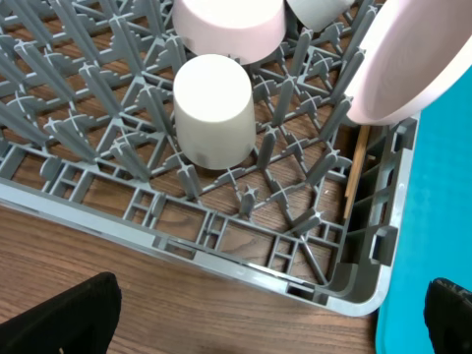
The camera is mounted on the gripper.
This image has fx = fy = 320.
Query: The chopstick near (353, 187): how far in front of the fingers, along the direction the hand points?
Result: 21.5 centimeters
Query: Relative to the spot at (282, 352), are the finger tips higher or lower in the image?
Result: higher
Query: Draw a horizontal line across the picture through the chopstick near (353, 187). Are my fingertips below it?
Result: yes
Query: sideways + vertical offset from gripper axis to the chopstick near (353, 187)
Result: right: 8.0 centimeters / down: 7.8 centimeters
